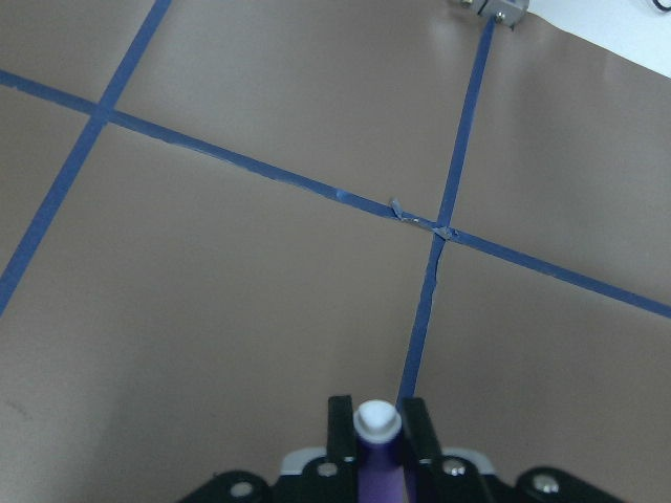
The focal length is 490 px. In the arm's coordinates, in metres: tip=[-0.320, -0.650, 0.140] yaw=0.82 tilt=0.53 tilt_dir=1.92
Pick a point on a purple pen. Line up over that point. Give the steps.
Purple pen: at (375, 416)
Going straight down, the gripper lands at: (376, 427)
Gap right in the image ≈ -0.006 m
Gap up in the image ≈ 0.002 m
Image right, in the arm's axes = (cos(yaw), sin(yaw)) = (cos(0.82), sin(0.82)) = (0.682, 0.731)
Image up, in the arm's axes = (-sin(yaw), cos(yaw)) = (-0.731, 0.682)
Move = gap right · image right + gap up · image up = -0.006 · (0.682, 0.731) + 0.002 · (-0.731, 0.682) = (-0.006, -0.003) m
Target = tip + move = (-0.320, -0.650) + (-0.006, -0.003) = (-0.326, -0.653) m
Distance to move = √((-0.006)² + (-0.003)²) = 0.007 m
Lined up before the move (within 0.02 m)? 0.007 < 0.02, so yes
